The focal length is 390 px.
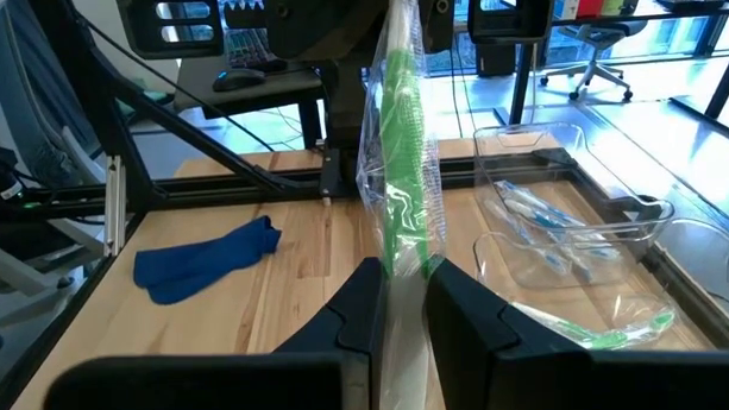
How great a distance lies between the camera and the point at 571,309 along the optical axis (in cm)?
43.8

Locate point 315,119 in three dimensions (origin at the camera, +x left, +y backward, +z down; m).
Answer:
(0.190, -1.516, -0.336)

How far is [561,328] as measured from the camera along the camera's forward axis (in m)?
0.403

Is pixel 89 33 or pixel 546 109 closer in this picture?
pixel 89 33

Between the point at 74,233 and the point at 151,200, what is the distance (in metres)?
0.664

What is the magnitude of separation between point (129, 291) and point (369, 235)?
0.332m

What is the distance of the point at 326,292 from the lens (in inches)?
19.20

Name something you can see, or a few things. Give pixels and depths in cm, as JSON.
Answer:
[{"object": "wrapped green handle", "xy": [398, 266], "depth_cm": 9.3}]

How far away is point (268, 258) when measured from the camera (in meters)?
0.547

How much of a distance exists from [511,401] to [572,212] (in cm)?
60.6

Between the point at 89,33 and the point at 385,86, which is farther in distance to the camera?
the point at 89,33

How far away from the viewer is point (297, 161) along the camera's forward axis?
773 millimetres

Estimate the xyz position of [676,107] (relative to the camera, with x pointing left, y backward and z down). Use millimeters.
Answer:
(-2418, -2914, -756)

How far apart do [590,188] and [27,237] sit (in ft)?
4.479

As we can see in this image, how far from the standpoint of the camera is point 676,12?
1.960 metres

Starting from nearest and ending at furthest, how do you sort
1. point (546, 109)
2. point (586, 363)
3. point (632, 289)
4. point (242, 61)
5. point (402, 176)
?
point (586, 363) → point (402, 176) → point (632, 289) → point (242, 61) → point (546, 109)

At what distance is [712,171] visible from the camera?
2.204m

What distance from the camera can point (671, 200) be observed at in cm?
200.6
